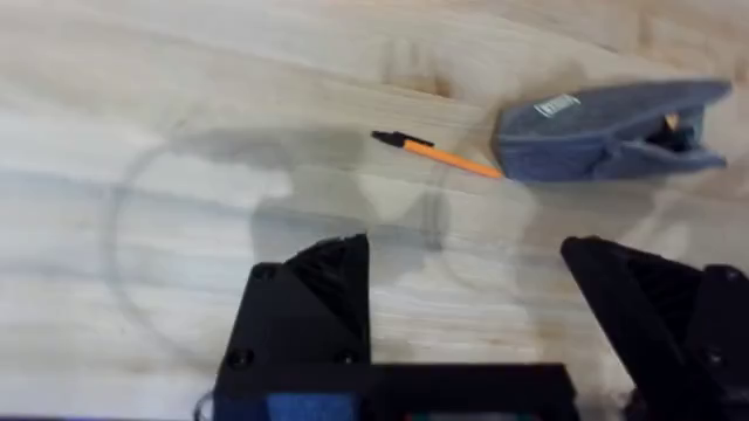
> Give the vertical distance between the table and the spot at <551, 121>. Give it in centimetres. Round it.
6
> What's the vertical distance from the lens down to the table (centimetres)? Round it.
42
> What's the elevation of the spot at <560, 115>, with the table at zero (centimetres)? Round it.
6
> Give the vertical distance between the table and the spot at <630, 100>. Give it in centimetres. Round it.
8
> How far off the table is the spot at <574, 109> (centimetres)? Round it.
6
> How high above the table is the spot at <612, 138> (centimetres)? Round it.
9
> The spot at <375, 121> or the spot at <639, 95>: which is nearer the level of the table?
spot at <375, 121>
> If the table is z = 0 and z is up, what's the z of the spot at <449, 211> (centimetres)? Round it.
0
